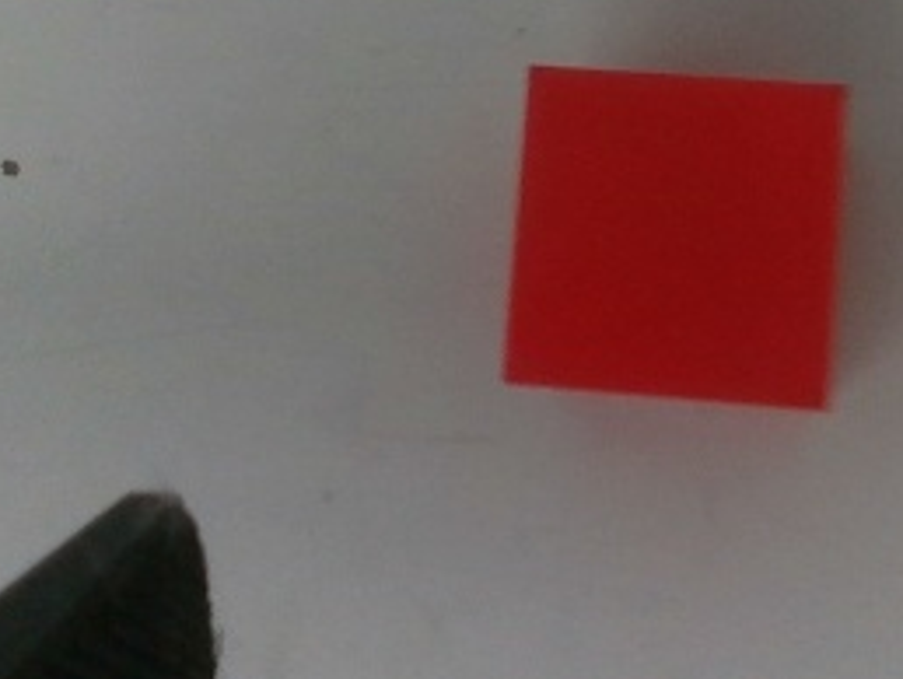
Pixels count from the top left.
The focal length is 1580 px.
the red cube, width -> Around 0.048 m
How far away from the viewer does the red cube sit? -> Around 0.239 m
